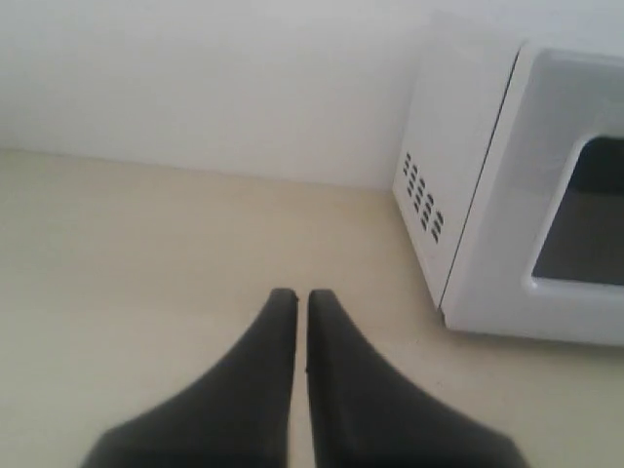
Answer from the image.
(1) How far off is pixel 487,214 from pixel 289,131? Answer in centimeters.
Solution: 31.7 centimeters
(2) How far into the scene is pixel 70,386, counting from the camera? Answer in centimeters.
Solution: 32.4 centimeters
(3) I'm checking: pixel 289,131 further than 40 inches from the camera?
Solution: no
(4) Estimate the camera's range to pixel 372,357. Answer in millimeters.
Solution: 84 millimeters
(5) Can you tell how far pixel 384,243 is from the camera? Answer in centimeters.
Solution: 52.5 centimeters
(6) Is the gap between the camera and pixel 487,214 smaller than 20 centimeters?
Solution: no
